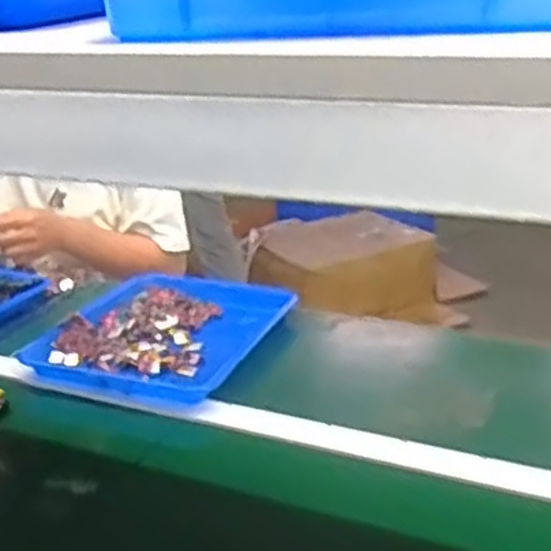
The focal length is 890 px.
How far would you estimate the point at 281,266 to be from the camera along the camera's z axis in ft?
8.72

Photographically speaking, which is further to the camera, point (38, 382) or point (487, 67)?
point (38, 382)

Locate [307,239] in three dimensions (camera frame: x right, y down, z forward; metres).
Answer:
(0.088, -0.102, 2.638)

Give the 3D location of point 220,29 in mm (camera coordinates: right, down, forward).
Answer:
(-24, -103, 384)

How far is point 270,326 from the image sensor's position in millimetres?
1056

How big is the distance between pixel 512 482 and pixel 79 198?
77.0 centimetres

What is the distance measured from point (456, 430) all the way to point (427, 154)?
0.70 metres

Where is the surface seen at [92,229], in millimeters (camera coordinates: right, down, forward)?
(-274, -68, 1317)

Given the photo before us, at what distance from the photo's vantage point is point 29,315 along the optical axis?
1120 mm

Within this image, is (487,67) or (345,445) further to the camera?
(345,445)

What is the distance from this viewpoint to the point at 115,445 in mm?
891

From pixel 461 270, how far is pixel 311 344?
1.78 meters

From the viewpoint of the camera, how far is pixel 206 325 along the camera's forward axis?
3.556ft

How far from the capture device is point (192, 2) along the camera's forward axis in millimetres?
378

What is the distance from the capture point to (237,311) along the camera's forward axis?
3.645 feet

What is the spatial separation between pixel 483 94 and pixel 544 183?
3.6cm

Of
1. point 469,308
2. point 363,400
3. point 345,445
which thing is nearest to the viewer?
point 345,445

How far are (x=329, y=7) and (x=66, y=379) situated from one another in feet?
2.15

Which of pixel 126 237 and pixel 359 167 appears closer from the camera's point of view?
pixel 359 167

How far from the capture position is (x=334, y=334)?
1.07m

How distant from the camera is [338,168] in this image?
0.34 metres

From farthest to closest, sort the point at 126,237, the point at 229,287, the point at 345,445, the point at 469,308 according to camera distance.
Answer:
1. the point at 469,308
2. the point at 126,237
3. the point at 229,287
4. the point at 345,445

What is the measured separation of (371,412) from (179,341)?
0.23m
